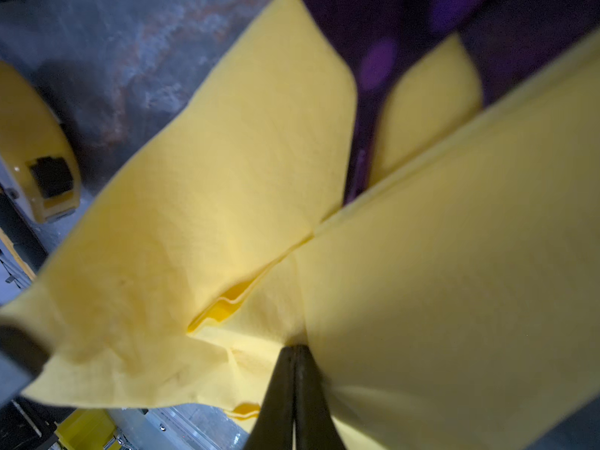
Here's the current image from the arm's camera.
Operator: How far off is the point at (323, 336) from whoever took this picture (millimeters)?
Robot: around 75mm
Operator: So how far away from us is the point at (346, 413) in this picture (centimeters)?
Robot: around 8.0cm
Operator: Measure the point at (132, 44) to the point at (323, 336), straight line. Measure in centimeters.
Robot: around 9.8cm
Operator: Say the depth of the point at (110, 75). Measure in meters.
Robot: around 0.082m
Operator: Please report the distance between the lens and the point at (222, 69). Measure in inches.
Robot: around 2.2in
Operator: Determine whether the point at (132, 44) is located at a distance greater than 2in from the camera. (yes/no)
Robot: yes
